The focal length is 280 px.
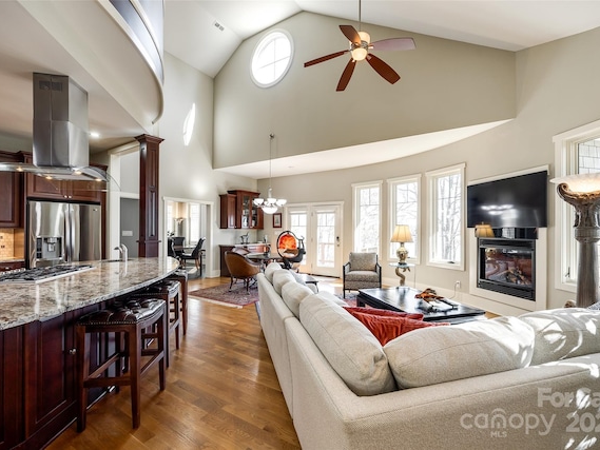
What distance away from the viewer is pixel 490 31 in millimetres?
3417

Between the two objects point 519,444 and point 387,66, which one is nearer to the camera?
point 519,444

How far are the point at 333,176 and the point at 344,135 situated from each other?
81.4 inches

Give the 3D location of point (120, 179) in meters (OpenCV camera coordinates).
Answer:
(-3.55, -0.90, 5.69)

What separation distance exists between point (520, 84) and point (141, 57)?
4521 millimetres

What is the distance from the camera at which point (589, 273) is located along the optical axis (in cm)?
241

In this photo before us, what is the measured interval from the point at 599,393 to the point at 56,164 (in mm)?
3771

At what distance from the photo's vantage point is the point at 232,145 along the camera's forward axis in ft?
23.4

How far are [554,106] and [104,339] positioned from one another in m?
5.22

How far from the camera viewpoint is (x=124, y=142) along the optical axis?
446 centimetres

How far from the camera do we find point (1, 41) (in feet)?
6.44

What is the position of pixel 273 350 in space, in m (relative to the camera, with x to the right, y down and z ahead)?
(-0.22, 1.08, 2.43)

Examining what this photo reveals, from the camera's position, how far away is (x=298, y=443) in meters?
1.67

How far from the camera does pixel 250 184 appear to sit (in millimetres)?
8539

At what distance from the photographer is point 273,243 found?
8.49 meters

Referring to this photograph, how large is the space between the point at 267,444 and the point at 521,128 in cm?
459

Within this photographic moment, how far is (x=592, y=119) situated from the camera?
2.85 meters

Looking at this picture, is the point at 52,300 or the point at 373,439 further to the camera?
the point at 52,300

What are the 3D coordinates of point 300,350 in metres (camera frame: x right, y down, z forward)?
(0.00, 0.61, 1.37)

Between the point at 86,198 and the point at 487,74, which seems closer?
the point at 487,74

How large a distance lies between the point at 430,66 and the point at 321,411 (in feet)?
16.1

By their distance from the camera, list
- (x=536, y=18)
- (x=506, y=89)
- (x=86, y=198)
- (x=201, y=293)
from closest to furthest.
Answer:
1. (x=536, y=18)
2. (x=506, y=89)
3. (x=86, y=198)
4. (x=201, y=293)

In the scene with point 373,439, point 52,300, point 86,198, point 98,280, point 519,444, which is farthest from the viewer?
point 86,198
